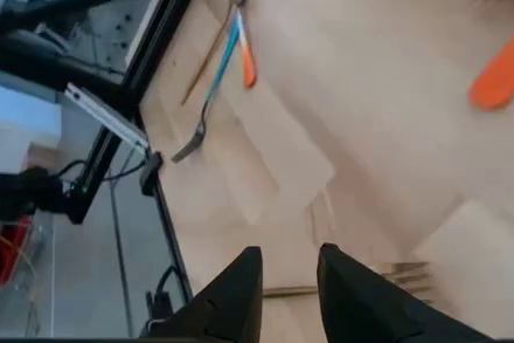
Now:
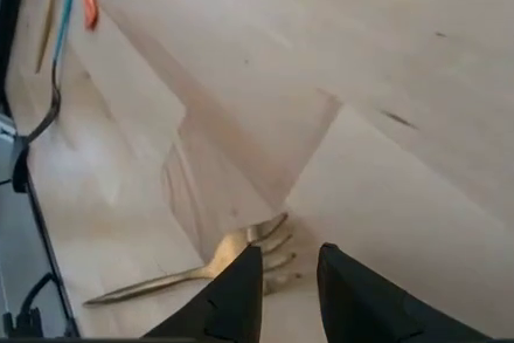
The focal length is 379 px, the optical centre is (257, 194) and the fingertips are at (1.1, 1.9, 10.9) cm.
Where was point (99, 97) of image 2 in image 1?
[249, 144]
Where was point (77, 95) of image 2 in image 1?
[223, 134]
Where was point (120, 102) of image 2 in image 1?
[270, 152]
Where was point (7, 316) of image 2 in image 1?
[148, 294]
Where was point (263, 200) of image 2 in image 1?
[395, 248]
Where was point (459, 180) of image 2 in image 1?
out of view
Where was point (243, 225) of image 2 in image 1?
[376, 261]
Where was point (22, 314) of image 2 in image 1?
[158, 294]
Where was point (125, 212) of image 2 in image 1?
[266, 234]
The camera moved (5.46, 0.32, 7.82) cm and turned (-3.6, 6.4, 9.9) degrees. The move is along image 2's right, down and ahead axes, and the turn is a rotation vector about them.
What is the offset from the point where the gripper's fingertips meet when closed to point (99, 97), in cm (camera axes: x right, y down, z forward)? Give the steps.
Same point in image 1: (249, 144)
Lens distortion: small
Without the rotation = (249, 144) rotated by (3.6, -6.4, -9.9) degrees = (195, 125)
Shift in x = 195 - 99 = 96 px
Pixels from centre = 195 - 257 = -62 px
Depth = (focal length · move right - pixels from centre · move ahead) / shift = (379 · 5.46 - (-62) · 7.82) / 96 = (2069.34 - (-484.84)) / 96 = 2554.18 / 96 = 26.6 cm
Right of the camera = (x - centre x) · depth / focal length = (99 - 257) · 26.6 / 379 = -11.1 cm
Down from the camera = (y - centre y) · depth / focal length = (97 - 194) · 26.6 / 379 = -6.8 cm
Offset = (right, down, depth) - fingertips = (-11.1, -6.8, 26.6) - (1.1, 1.9, 10.9) = (-12.2, -8.7, 15.7) cm
Between the fingers? no
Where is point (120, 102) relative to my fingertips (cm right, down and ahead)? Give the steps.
Same point in image 1: (270, 152)
Lens distortion: small
Without the rotation = (270, 152) rotated by (3.6, -6.4, -9.9) degrees = (218, 130)
Shift in x = 218 - 120 = 98 px
Pixels from centre = 218 - 257 = -39 px
Depth = (focal length · move right - pixels from centre · move ahead) / shift = (379 · 5.46 - (-39) · 7.82) / 98 = (2069.34 - (-304.98)) / 98 = 2374.32 / 98 = 24.2 cm
Right of the camera = (x - centre x) · depth / focal length = (120 - 257) · 24.2 / 379 = -8.7 cm
Down from the camera = (y - centre y) · depth / focal length = (102 - 194) · 24.2 / 379 = -5.9 cm
Offset = (right, down, depth) - fingertips = (-8.7, -5.9, 24.2) - (1.1, 1.9, 10.9) = (-9.8, -7.8, 13.3) cm
Between the fingers? no
